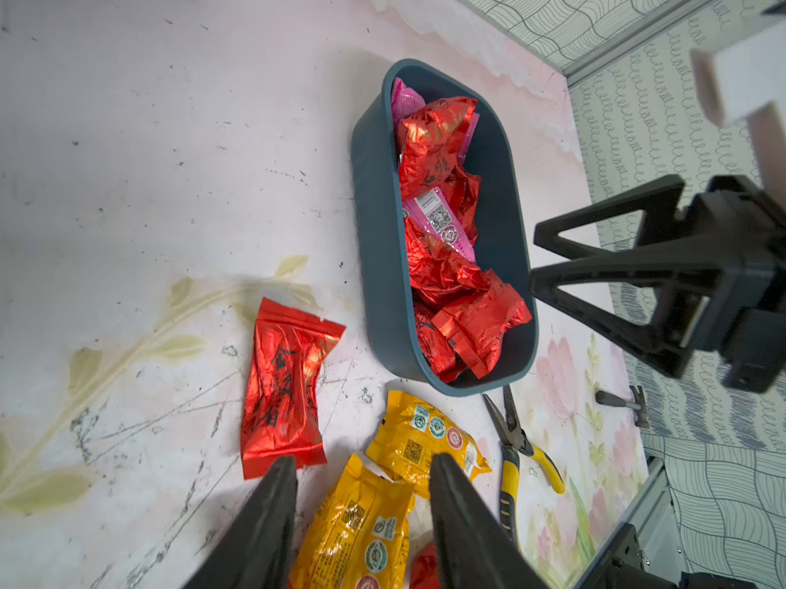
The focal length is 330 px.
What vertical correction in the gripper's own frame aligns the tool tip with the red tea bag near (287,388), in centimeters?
5.9 centimeters down
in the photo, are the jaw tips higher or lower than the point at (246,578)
higher
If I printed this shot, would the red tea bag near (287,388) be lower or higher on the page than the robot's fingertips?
higher
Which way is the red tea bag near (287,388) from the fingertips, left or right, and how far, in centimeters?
4.8 centimeters left
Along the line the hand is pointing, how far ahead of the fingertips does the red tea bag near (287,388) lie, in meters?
0.097 meters
